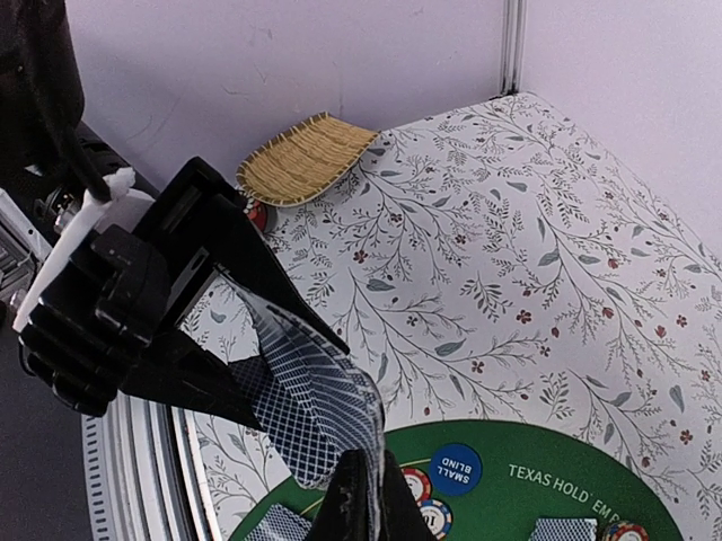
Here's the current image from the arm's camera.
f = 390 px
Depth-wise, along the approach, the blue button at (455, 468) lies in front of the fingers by 14 centimetres.
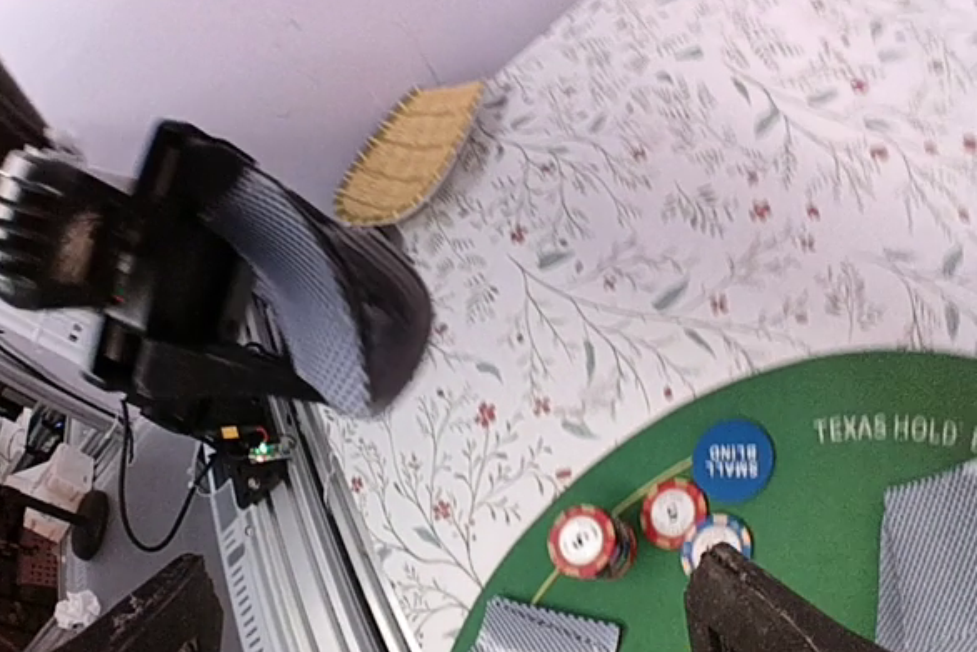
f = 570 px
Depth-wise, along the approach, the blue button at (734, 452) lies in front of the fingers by 16 centimetres.
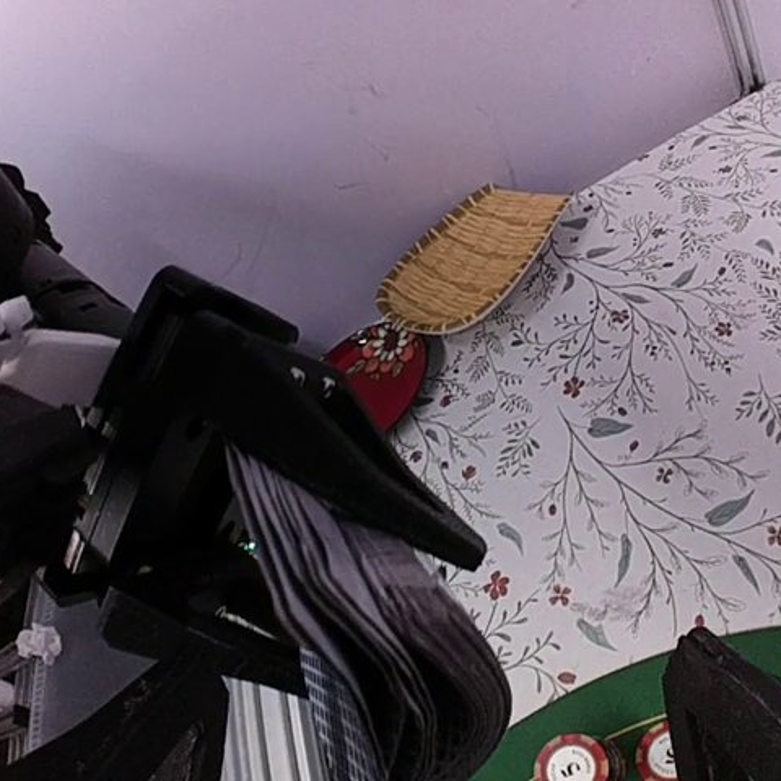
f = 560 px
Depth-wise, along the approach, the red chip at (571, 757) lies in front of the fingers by 7 centimetres.
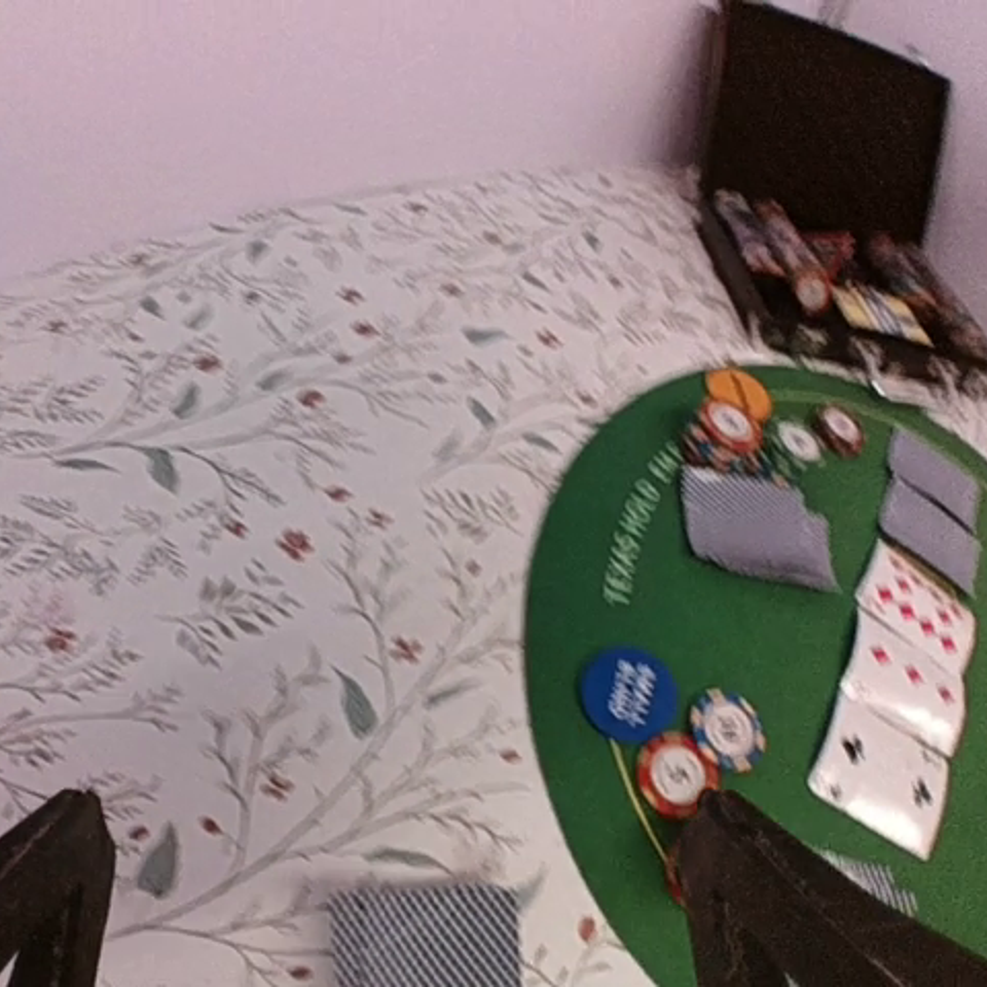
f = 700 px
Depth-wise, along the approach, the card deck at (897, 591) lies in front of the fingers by 22 centimetres.
